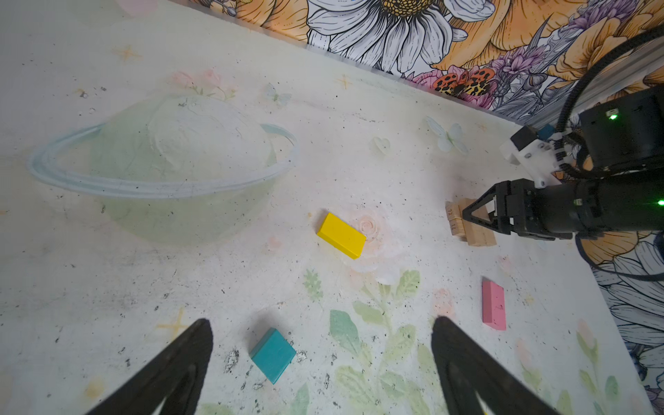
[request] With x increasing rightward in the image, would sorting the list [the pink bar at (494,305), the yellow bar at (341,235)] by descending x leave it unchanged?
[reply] Yes
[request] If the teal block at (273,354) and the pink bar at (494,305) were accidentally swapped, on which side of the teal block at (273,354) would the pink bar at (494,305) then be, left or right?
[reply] Left
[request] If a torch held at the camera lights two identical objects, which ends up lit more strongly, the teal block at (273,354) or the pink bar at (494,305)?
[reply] The teal block
